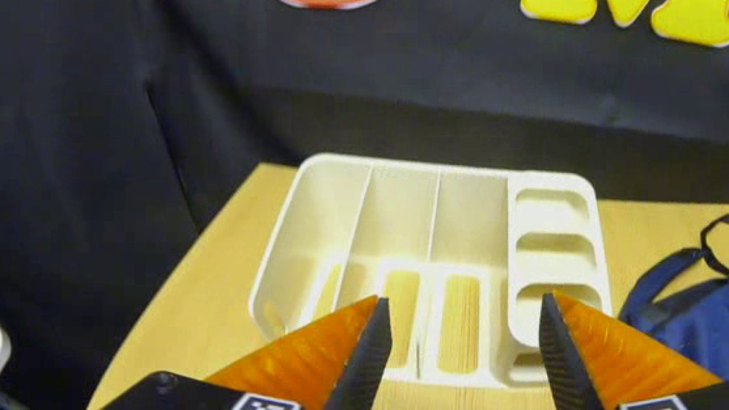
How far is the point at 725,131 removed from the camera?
19.30 inches

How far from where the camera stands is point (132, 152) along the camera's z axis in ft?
2.439

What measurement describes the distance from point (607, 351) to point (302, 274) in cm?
46.0

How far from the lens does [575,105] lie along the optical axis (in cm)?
55.3

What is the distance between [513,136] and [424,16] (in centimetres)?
26.1

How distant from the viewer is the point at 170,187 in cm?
86.8

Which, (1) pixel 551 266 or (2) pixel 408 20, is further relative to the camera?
(2) pixel 408 20

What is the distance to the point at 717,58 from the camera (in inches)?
16.43

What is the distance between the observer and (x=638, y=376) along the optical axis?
82 mm

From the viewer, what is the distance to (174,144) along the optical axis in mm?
835

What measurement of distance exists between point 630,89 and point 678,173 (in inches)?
8.73

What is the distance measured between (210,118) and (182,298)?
43.4 cm

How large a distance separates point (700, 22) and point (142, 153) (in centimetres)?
102.9

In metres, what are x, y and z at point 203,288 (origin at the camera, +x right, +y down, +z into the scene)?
(-0.229, 0.138, 0.543)

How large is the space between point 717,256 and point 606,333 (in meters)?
0.626

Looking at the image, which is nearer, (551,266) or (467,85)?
(551,266)

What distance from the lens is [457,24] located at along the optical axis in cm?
52.9

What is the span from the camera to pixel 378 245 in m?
0.579

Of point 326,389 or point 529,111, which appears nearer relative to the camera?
point 326,389

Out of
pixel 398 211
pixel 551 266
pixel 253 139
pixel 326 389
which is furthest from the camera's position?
pixel 253 139

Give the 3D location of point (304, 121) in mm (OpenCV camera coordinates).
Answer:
(-113, -166, 735)

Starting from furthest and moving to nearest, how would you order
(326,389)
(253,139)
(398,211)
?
(253,139) → (398,211) → (326,389)

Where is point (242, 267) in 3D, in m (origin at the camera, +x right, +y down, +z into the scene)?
(-0.179, 0.106, 0.582)
